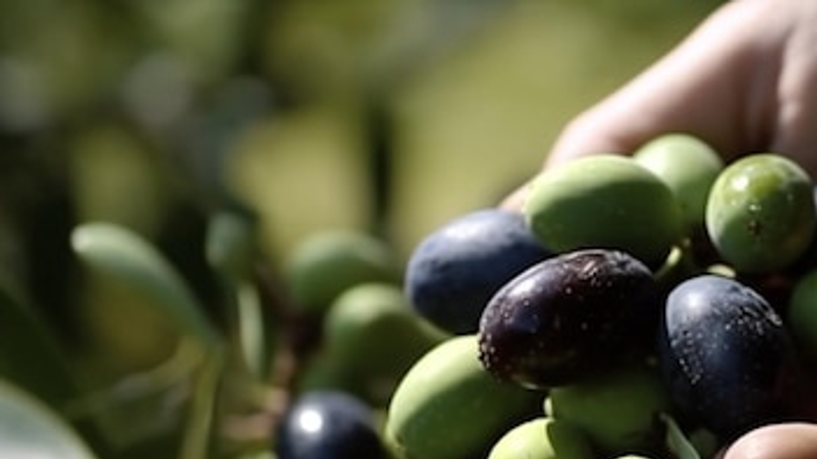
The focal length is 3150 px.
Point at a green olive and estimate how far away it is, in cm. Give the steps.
Location: (604, 208)
Edges: (527, 194), (680, 222)
Size in pixels = √((680 − 527)² + (222 − 194)²) = 156 px
Actual size ≈ 2.2 cm
Distance from the camera = focal length × actual size ÷ size in pixels = 3150 × 2.2 ÷ 156 = 44.4 cm
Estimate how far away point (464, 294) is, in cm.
44.7
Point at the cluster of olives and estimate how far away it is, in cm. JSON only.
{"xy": [620, 357], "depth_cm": 43.0}
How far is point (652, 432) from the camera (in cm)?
42.6
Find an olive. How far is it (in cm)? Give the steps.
Location: (569, 318)
Edges: (480, 352), (655, 285)
Size in pixels = √((655 − 480)² + (352 − 285)²) = 187 px
Actual size ≈ 2.5 cm
Distance from the camera = focal length × actual size ÷ size in pixels = 3150 × 2.5 ÷ 187 = 42.1 cm
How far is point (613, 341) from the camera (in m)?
0.425
